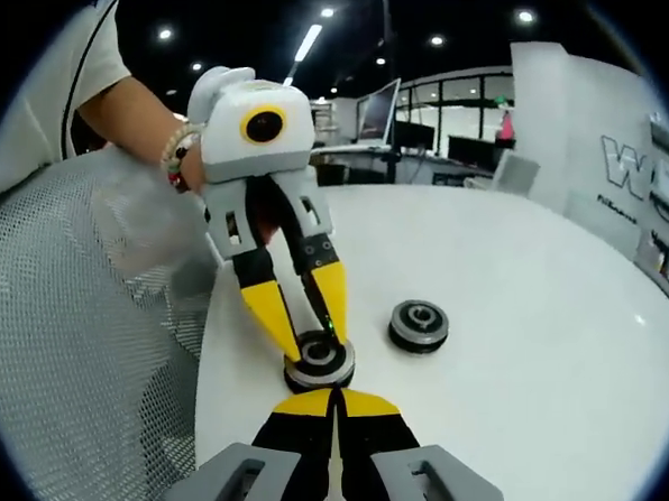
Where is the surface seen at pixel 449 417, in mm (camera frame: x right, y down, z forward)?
(66, 93, 98)

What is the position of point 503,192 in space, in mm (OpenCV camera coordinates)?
(1198, -448, 1349)

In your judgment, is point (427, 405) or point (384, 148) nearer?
point (427, 405)

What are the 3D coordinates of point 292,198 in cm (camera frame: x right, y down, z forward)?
(-2.8, -3.5, 15.6)

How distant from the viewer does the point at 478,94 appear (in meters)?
2.466

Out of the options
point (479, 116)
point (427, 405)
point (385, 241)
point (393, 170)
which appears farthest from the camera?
point (479, 116)

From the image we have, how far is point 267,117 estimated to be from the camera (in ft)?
0.395

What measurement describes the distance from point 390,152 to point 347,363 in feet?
2.354

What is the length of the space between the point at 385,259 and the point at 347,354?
15.7 centimetres

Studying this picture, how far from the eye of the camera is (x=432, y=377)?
4.96 inches

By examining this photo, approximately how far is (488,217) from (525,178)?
141.6 cm

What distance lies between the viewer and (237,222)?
0.458 feet

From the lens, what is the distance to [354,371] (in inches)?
5.03

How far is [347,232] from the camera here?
1.106ft

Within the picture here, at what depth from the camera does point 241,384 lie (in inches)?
4.80

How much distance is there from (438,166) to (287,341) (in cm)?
218.2

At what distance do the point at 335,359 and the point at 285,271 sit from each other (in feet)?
0.449

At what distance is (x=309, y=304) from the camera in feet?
0.640

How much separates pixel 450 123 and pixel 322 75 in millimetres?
2610

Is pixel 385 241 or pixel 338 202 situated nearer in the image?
pixel 385 241

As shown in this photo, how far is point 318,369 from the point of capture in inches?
4.57

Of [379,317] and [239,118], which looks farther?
[379,317]

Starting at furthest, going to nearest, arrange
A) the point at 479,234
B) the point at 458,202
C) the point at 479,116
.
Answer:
the point at 479,116
the point at 458,202
the point at 479,234
